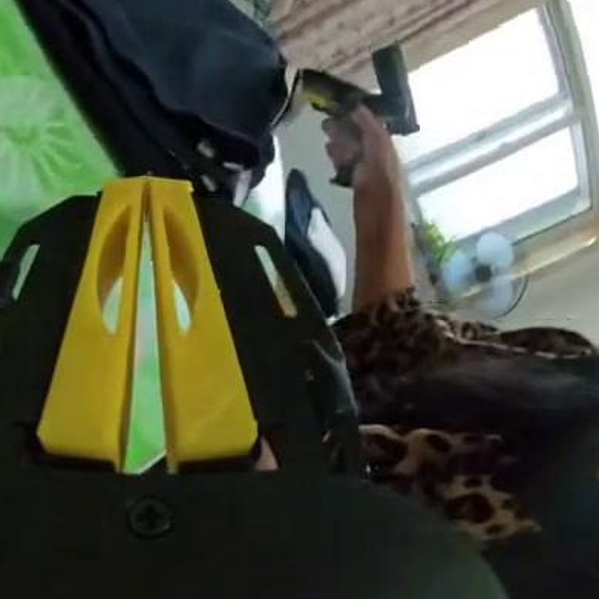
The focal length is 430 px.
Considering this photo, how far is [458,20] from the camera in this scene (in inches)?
94.70

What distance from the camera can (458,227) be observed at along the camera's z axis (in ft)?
14.114

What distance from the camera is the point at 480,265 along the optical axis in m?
3.417

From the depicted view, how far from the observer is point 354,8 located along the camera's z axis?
2194 mm

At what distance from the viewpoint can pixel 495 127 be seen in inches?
145.10

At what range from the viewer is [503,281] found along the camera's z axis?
11.116ft

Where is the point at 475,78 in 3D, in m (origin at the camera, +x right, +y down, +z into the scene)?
(1.630, -1.697, 3.348)

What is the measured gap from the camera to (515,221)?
4307 millimetres

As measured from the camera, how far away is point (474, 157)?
3.806 metres

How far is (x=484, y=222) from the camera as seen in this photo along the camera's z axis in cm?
429.5
